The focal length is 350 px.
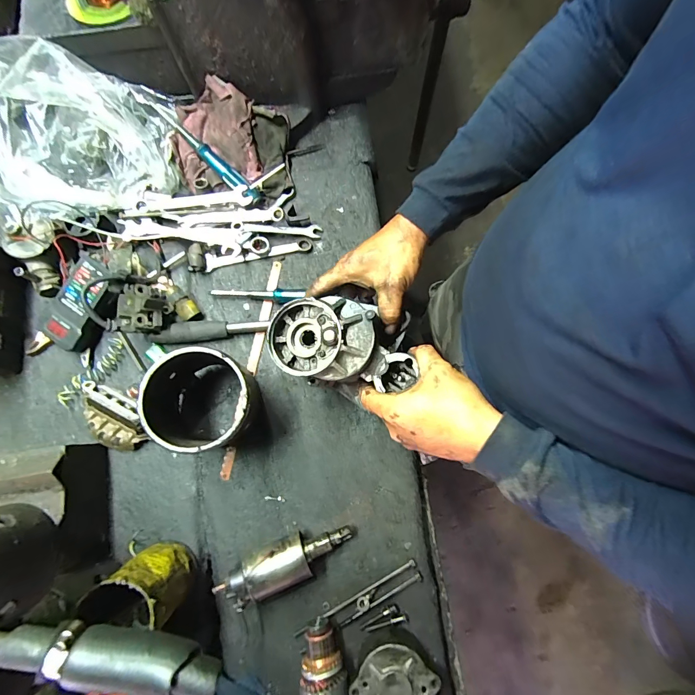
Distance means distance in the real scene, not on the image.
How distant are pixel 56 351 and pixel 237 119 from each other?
16.12 inches

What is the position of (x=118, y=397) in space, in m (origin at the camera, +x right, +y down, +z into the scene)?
(-0.292, 0.063, 0.450)

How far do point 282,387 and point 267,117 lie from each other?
38.7 centimetres

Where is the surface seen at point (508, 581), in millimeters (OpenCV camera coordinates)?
(526, 765, 1150)

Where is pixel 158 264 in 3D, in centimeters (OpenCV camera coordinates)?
(-27.4, -12.0, 50.9)

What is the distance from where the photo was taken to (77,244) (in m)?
0.508

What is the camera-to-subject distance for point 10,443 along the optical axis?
0.458m

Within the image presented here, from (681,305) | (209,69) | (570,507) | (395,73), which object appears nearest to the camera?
(681,305)

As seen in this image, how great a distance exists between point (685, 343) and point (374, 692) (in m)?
0.447

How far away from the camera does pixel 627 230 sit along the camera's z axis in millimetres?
206

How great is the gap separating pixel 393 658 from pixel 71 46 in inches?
32.08

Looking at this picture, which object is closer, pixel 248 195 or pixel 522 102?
pixel 522 102

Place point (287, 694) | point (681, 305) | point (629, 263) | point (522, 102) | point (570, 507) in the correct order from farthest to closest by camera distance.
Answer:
point (287, 694), point (522, 102), point (570, 507), point (629, 263), point (681, 305)

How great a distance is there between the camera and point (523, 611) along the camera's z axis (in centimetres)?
113.4

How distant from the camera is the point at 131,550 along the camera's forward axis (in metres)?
0.430

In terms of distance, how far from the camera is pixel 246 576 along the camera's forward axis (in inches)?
15.39

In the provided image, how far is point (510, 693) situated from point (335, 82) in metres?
1.630

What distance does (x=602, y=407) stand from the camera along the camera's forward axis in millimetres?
245

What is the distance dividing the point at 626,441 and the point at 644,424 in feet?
0.086

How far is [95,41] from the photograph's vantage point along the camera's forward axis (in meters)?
0.439

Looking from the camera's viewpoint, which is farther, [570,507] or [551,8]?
[551,8]

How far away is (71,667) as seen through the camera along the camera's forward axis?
0.672ft

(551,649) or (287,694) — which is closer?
(287,694)
